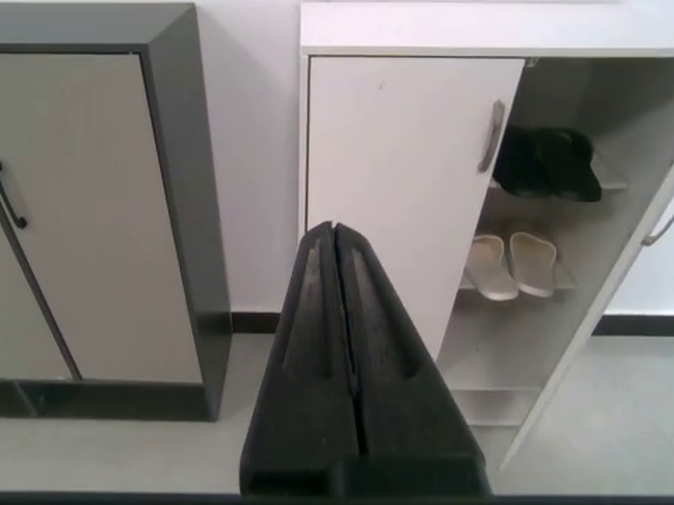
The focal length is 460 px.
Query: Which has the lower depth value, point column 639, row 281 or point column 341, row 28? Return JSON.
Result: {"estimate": "point column 341, row 28"}
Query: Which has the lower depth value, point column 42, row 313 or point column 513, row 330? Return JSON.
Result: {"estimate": "point column 42, row 313"}
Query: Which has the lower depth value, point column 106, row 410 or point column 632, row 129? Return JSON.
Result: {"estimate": "point column 632, row 129"}
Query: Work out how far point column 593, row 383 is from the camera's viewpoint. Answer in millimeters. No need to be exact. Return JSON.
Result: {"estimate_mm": 1161}
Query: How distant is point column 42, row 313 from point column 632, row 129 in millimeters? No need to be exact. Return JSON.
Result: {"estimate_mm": 1027}
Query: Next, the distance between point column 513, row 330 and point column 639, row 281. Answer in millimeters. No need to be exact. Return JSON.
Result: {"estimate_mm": 426}
